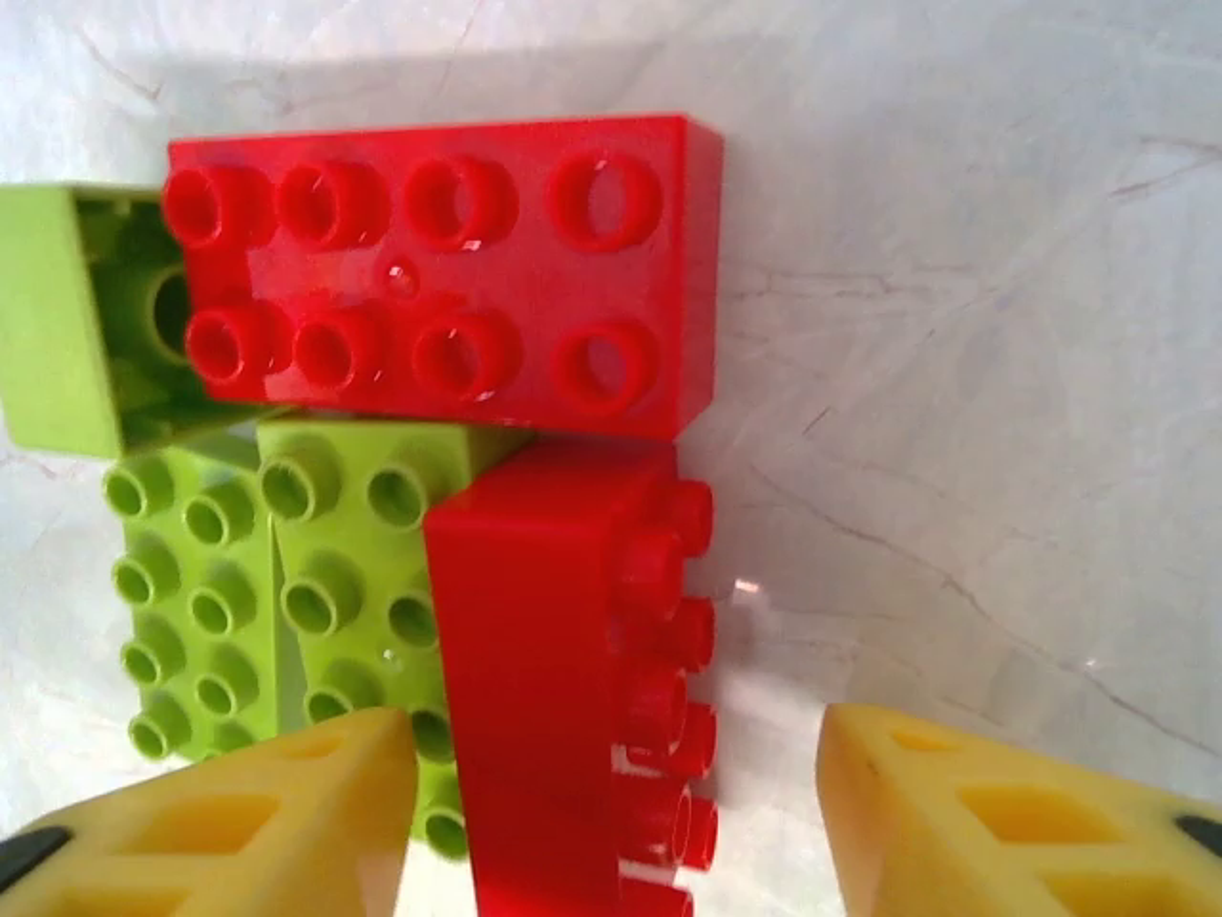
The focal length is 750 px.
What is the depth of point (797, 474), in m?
0.093
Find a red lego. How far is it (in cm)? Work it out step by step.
Pixel: (516, 276)
Edges: (432, 417), (444, 129)
Apparent span = √((444 - 432)² + (417 - 129)²) = 288 px
True span ≈ 3.0 cm
Distance from the camera = focal length × true span / apparent span = 750 × 3.0 / 288 = 7.8 cm
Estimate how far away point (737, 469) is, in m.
0.096
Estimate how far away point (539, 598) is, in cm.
7.4
